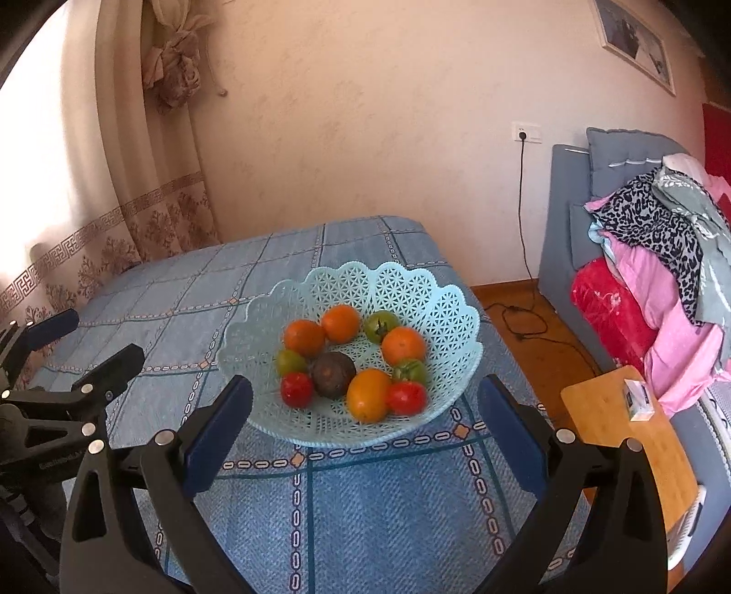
Which is the closer of the two, the spot at [502, 82] or the spot at [516, 132]?
The spot at [502, 82]
Can you tell me which is farther away, the pale blue lattice basket located at [411, 287] or the dark brown fruit located at [333, 374]?
The pale blue lattice basket
From the camera's point of view, is the spot at [340, 214] or the spot at [145, 320] farther away?
The spot at [340, 214]
Give me the range from the camera to the spot at [424, 209]. No need to be exact.
122 cm
Determine whether the spot at [368, 147] or the spot at [332, 422] is closer to the camera.
The spot at [332, 422]
